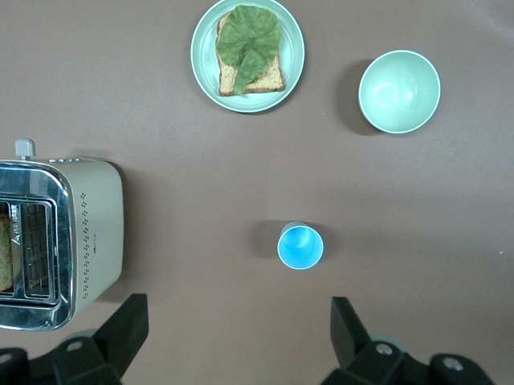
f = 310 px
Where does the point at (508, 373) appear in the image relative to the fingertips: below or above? The point at (508, 373) appears below the fingertips in the image.
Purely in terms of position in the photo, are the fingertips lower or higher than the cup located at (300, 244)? In the photo, the fingertips appear lower than the cup located at (300, 244).
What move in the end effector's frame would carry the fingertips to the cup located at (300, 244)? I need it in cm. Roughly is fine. Go 9 cm right, 7 cm down and 42 cm forward.
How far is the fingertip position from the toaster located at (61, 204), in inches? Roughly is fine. Something like 15 in.
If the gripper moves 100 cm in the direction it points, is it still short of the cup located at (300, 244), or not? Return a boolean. false
